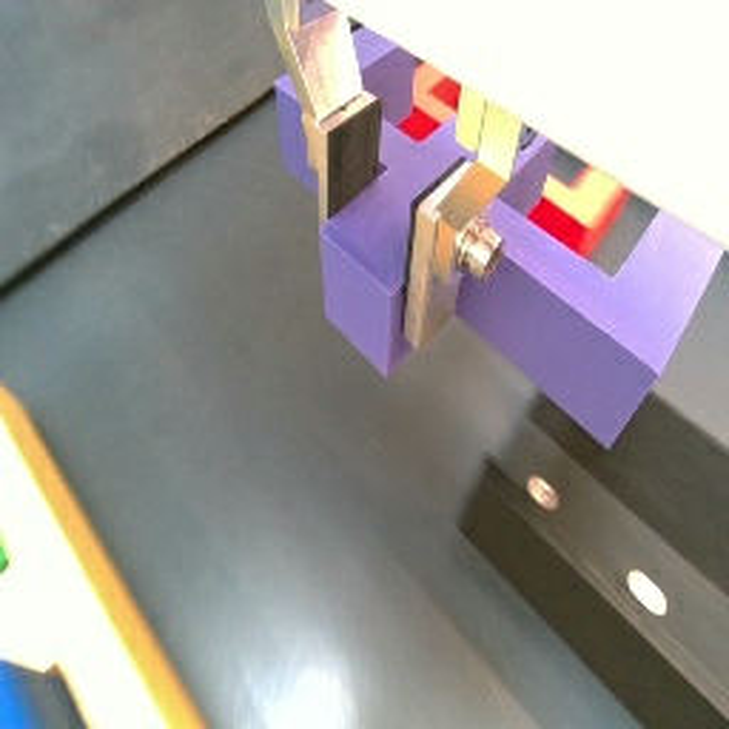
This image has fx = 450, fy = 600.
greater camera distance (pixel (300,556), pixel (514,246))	pixel (300,556)
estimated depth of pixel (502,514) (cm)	17.5
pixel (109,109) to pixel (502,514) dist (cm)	30.9
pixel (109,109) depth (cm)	29.8
